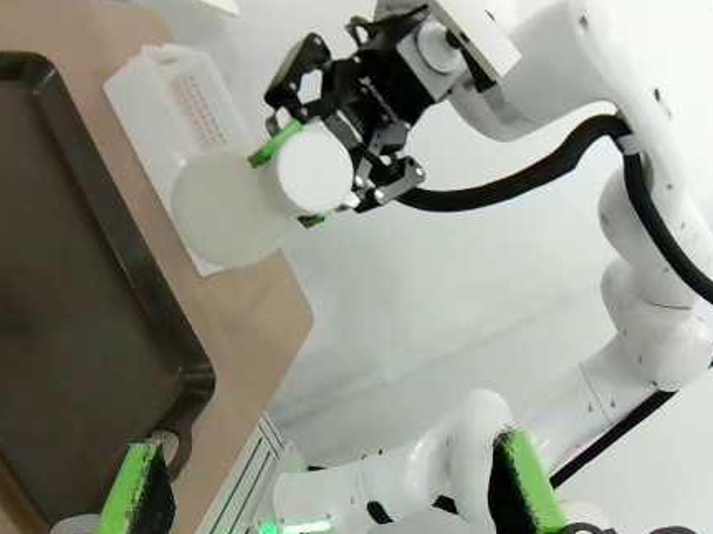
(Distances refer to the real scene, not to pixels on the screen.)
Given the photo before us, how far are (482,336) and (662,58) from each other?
2.986ft

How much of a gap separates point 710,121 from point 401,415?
48.72 inches

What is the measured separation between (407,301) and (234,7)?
0.908m

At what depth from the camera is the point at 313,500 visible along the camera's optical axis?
3.201ft

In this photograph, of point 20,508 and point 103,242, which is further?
point 103,242

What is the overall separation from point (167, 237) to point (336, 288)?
40.80 inches

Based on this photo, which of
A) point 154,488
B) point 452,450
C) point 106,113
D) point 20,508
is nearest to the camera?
point 154,488

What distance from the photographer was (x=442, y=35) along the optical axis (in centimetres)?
39.0

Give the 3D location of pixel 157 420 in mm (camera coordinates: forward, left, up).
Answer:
(512, 178, -140)

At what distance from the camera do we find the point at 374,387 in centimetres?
179.8

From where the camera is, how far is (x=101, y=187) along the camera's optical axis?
0.543 metres

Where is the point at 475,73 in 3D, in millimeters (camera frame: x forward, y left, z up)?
(396, -84, 133)

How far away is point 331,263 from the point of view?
5.427 ft

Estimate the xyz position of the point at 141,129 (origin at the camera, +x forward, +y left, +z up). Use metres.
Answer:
(0.652, 0.247, 0.160)

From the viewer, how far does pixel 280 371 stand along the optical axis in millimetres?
800

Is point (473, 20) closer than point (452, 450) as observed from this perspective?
Yes

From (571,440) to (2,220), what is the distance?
76.8cm

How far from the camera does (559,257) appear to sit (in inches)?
62.14

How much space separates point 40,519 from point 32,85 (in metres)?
0.403

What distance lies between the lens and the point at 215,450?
584mm

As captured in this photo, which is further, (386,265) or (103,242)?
(386,265)

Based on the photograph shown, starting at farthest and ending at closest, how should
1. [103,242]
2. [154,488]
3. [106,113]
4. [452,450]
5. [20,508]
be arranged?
[452,450]
[106,113]
[103,242]
[20,508]
[154,488]

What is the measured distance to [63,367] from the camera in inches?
16.80
